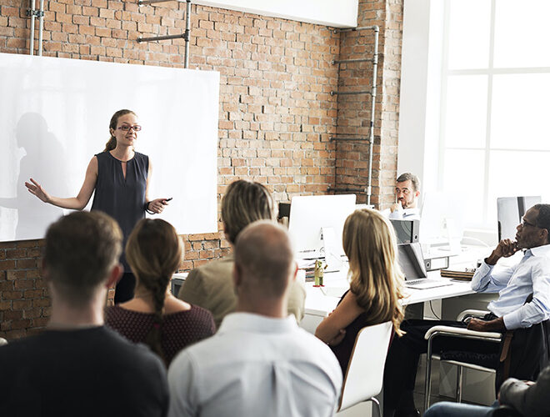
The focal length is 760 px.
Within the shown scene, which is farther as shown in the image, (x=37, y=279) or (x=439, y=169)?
(x=439, y=169)

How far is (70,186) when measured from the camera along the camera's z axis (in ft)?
17.9

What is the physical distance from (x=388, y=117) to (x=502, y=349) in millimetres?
4398

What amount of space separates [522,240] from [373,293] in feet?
4.19

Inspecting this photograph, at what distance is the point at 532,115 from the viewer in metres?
7.55

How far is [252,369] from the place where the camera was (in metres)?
1.73

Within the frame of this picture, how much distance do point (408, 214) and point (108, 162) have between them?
2.68 metres

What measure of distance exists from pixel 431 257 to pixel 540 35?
315 centimetres

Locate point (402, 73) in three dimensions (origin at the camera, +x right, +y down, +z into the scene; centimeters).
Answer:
(134, -140, 798)

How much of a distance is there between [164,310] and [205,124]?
4.20 m

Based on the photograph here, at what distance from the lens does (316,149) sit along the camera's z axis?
8.03m

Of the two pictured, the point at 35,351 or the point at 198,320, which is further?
the point at 198,320

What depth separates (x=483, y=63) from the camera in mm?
7816

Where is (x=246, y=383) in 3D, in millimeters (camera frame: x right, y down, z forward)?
(-65, 395, 1729)

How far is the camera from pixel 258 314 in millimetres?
1794

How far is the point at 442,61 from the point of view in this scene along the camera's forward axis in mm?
8008

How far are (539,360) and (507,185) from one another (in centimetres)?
423

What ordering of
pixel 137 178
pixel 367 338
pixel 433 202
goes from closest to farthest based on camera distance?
pixel 367 338 < pixel 137 178 < pixel 433 202

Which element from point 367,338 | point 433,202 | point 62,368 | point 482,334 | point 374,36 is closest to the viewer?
point 62,368

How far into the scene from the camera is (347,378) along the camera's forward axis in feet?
10.3

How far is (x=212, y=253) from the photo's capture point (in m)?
7.06

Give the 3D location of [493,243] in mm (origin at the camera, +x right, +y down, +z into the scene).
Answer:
(2176, 344, 7605)

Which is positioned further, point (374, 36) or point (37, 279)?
point (374, 36)
